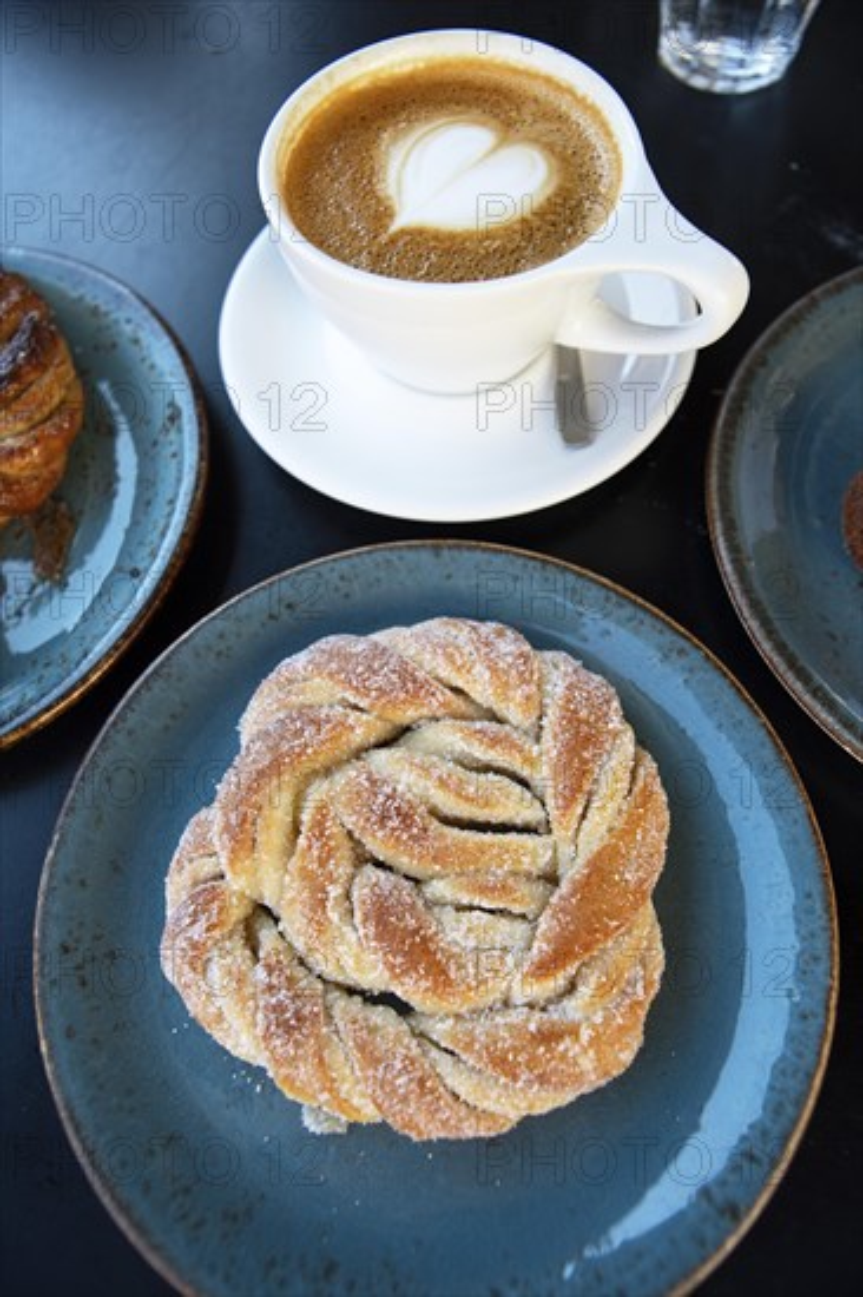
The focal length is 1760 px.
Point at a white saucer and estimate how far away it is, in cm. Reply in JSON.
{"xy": [423, 428], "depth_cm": 50.1}
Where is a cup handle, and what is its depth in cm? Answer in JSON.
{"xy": [656, 258], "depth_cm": 43.6}
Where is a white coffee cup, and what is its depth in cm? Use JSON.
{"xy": [517, 300], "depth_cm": 44.6}
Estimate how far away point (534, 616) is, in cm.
46.9
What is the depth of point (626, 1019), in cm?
40.2
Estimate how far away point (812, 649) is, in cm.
46.4
